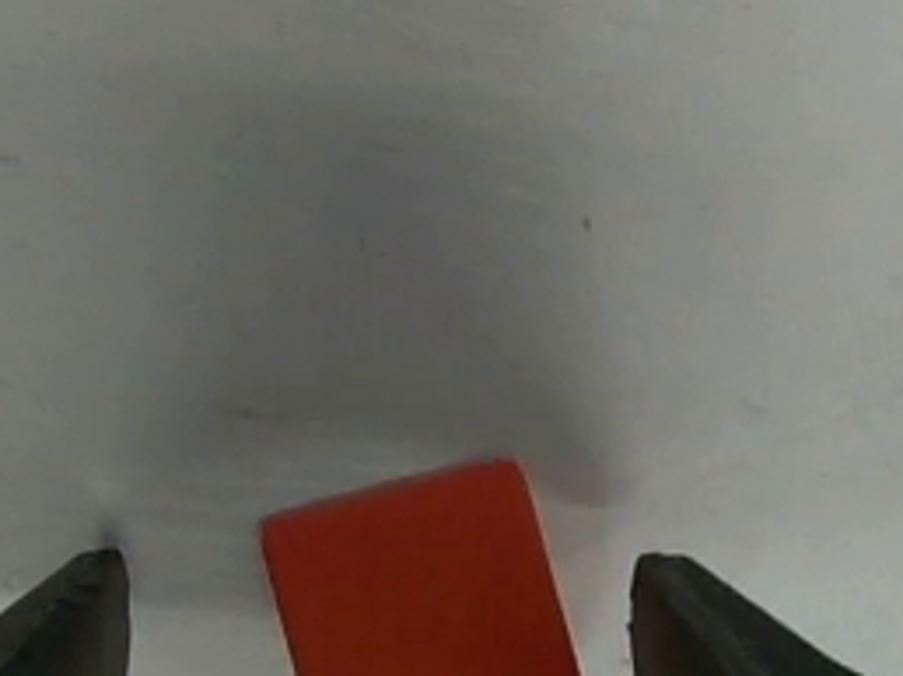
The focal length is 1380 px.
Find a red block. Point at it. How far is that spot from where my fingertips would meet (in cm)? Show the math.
Where the fingertips would meet: at (396, 552), depth: about 14.9 cm
Red block: at (418, 593), depth: about 14.3 cm
Ahead = object depth - fingertip depth = 14.3 - 14.9 = -0.6 cm
Right of the fingertips: about 0.2 cm
Down from the fingertips: about 0.4 cm
Distance = sqrt(ahead^2 + right^2 + down^2) = sqrt((-0.6)^2 + 0.2^2 + 0.4^2) = 0.7 cm
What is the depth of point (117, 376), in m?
0.13
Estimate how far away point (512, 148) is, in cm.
11.9
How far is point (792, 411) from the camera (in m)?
0.14
